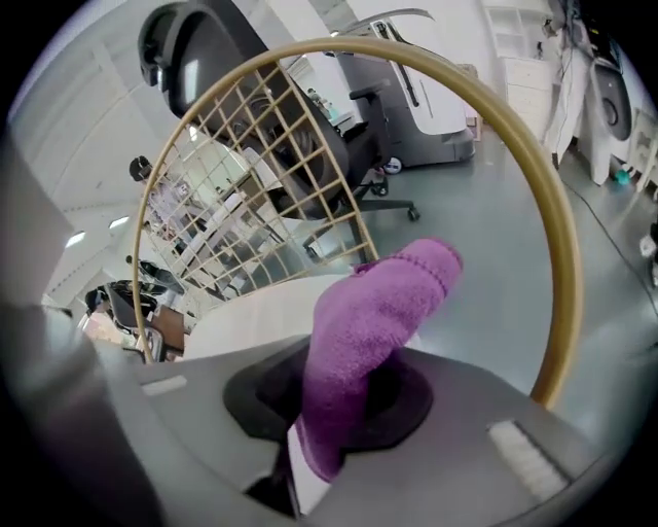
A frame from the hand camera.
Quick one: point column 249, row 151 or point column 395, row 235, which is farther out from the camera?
point column 395, row 235
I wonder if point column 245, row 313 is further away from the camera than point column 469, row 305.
no
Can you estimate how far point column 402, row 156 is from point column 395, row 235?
0.627 m
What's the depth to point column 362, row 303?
0.069 m
